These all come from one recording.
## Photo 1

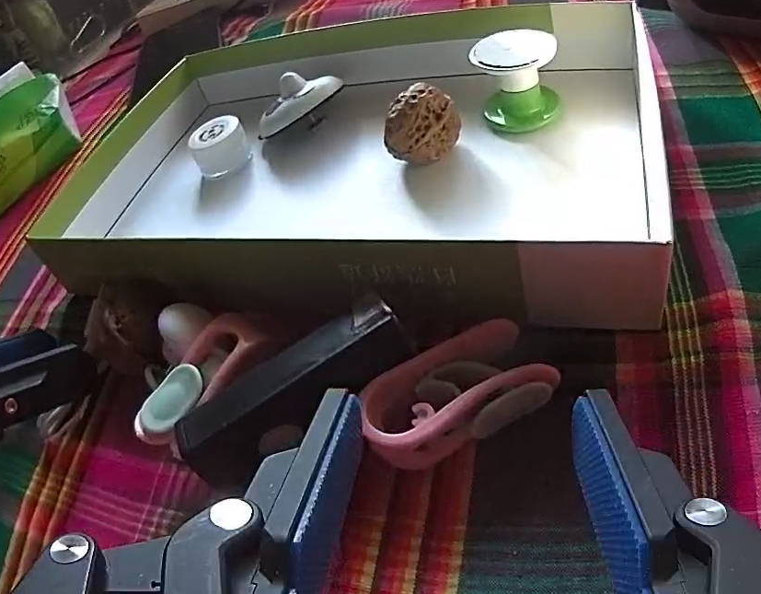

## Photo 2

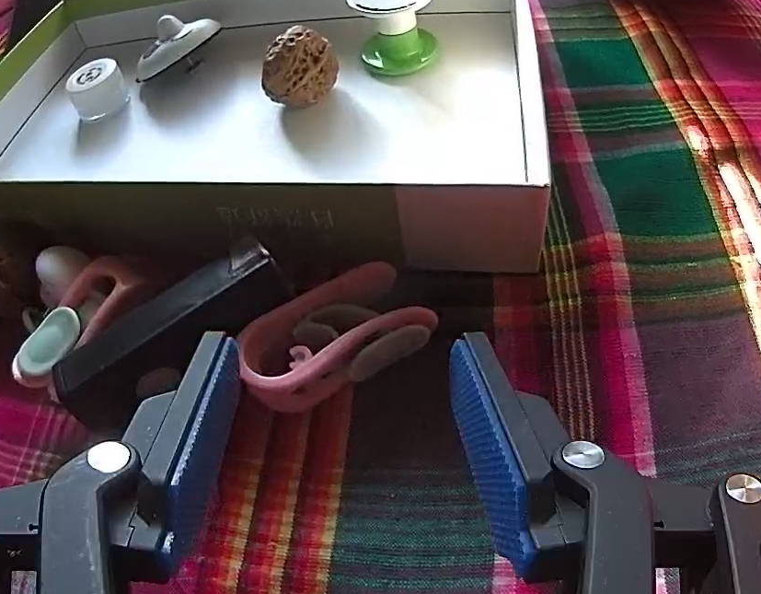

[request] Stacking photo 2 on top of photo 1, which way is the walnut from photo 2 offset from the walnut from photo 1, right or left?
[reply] left
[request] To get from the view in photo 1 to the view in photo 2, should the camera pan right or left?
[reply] right
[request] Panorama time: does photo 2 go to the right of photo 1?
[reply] yes
